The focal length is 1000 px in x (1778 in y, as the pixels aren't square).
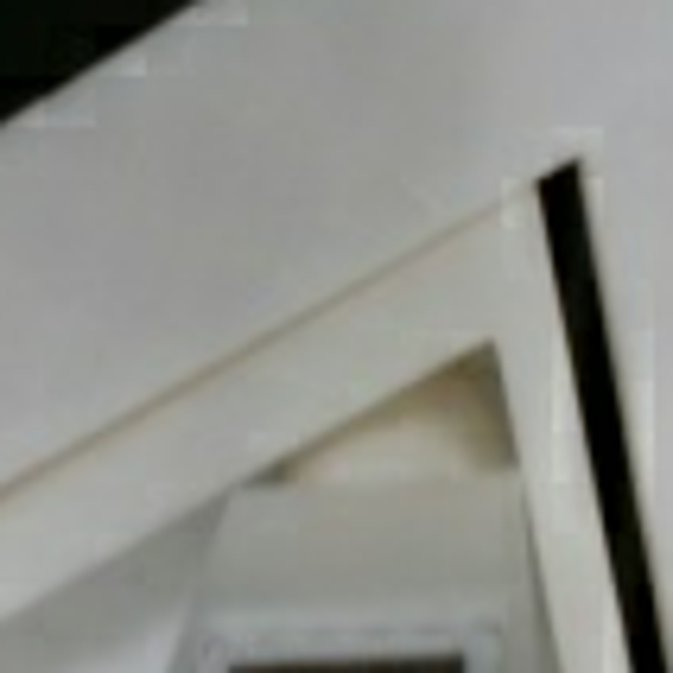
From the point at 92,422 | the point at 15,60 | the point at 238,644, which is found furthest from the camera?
the point at 15,60

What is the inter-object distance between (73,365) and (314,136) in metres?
0.029

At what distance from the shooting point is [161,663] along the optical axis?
0.446ft

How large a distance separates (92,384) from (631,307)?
0.054m

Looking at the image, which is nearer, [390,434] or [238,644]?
[238,644]

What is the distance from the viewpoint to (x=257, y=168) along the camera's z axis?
98 mm

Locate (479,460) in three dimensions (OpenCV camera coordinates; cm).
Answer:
(1.5, 0.7, 10.4)

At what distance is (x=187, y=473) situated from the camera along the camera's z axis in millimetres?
104

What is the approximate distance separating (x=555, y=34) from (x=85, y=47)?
6.3 cm

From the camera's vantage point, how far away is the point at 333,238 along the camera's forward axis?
0.098 meters

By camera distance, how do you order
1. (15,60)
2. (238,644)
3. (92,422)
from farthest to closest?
1. (15,60)
2. (92,422)
3. (238,644)

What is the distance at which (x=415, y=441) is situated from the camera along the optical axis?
0.104 meters

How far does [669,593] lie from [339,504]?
1.30 inches

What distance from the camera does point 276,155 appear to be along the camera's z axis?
9.8cm

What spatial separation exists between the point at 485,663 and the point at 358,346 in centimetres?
2.7

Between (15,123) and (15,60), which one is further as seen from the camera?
(15,60)

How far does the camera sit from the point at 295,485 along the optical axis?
10.3cm

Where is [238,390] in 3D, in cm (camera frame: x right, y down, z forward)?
(-1.0, 0.3, 10.2)

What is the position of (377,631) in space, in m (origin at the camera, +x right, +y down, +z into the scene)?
(0.003, 0.014, 0.083)

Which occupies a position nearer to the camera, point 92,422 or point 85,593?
point 92,422

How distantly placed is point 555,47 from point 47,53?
0.067 metres

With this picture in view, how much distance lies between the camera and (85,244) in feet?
0.333

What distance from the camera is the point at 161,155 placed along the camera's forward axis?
0.326 ft
